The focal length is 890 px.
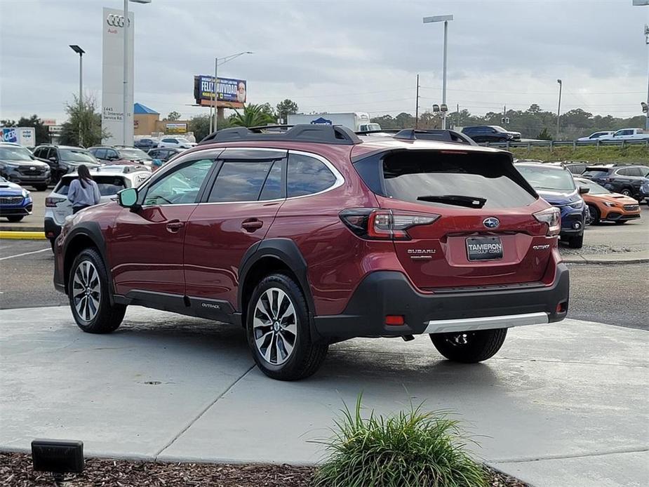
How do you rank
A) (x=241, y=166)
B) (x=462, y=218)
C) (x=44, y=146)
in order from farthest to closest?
(x=44, y=146), (x=241, y=166), (x=462, y=218)

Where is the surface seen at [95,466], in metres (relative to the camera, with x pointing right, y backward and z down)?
(-1.21, -4.70, 1.18)

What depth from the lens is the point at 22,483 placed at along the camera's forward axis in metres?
4.45

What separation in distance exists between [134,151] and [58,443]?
4023cm

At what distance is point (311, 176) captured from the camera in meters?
6.69

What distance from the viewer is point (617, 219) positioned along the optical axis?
26.4 meters

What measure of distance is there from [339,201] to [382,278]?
684 mm

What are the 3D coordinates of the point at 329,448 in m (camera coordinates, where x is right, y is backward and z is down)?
(0.03, -4.81, 1.11)

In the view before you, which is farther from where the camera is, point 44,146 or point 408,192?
point 44,146

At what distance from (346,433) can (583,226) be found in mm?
14722

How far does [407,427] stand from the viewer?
4273 mm

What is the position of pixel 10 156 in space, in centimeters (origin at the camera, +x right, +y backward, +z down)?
(-1292, -3659, -359)

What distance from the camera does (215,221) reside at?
7152 millimetres

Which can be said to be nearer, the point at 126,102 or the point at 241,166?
the point at 241,166

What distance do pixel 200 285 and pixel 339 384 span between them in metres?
1.50

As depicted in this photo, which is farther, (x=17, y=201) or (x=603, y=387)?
(x=17, y=201)

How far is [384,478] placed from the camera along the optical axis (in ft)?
13.4

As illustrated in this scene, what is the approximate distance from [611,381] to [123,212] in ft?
14.8

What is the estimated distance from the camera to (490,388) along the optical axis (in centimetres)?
661

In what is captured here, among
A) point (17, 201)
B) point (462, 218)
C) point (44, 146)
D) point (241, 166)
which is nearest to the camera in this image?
point (462, 218)

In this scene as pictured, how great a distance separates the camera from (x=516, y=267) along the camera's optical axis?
6.46 meters

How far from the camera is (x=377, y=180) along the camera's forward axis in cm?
624

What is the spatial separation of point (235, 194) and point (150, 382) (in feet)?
5.46
